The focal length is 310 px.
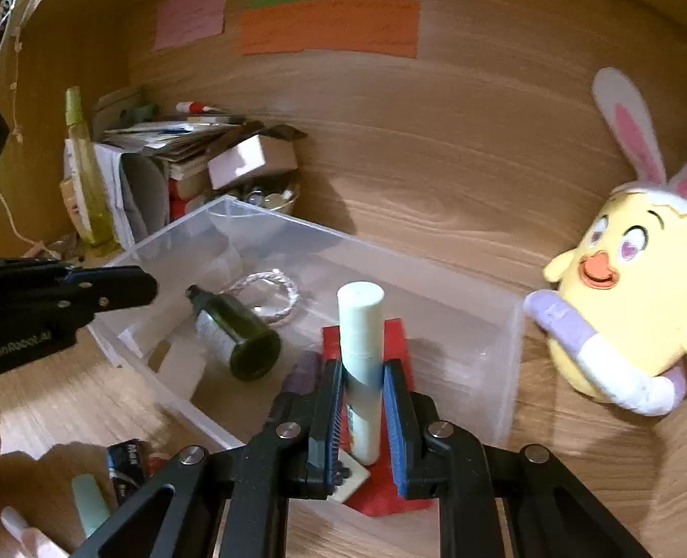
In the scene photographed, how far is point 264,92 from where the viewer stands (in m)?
0.31

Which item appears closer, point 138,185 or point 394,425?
point 394,425

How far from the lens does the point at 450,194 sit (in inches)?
11.67

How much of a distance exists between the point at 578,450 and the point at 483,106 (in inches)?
11.81

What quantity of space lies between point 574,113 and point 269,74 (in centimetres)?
31.7

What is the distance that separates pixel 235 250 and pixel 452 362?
21.9 centimetres

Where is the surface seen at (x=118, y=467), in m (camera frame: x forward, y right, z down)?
(0.127, -0.138, 0.110)

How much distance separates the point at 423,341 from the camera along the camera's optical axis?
0.24 m

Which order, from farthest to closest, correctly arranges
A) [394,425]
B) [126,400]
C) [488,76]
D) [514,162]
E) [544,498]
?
[514,162] > [488,76] > [126,400] > [394,425] > [544,498]

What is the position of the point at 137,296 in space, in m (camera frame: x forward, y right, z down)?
(0.146, -0.114, 0.008)

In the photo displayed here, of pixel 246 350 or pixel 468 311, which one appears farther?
pixel 468 311

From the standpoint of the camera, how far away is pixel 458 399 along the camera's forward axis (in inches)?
7.94

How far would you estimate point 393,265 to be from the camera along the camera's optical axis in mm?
212

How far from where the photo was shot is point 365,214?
0.35 meters

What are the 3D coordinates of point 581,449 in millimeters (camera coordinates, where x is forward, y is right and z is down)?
(157, 176, 126)

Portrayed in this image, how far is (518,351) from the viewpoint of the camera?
14.4cm

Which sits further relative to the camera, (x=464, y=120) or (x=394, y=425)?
(x=464, y=120)

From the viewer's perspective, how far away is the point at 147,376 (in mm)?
118

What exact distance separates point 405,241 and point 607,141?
247 millimetres

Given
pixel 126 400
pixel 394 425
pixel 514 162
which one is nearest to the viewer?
pixel 394 425

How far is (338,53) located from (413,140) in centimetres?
12.0

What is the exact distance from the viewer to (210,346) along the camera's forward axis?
0.19 metres

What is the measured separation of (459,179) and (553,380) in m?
0.21
